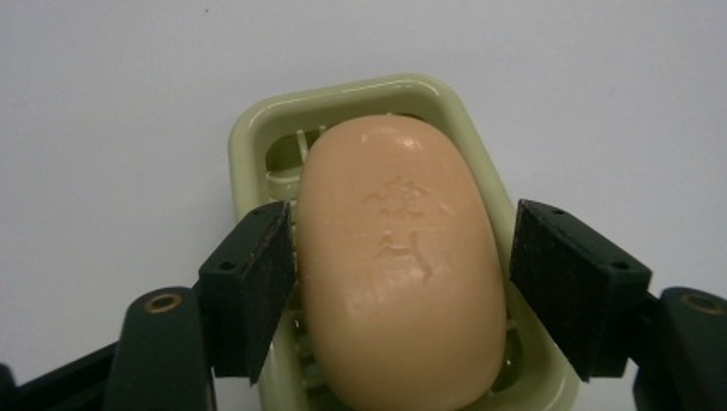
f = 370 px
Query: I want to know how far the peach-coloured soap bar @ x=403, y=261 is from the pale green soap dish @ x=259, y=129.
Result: roughly 7.9 centimeters
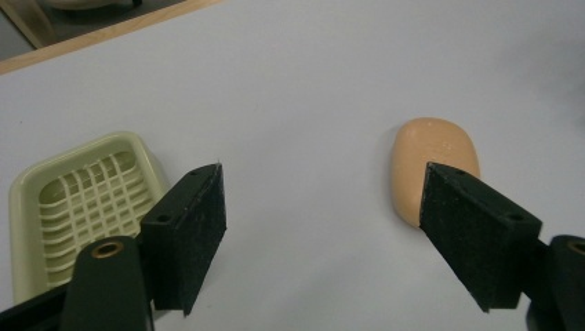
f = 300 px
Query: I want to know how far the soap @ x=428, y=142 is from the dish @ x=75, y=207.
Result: roughly 24.2 centimeters
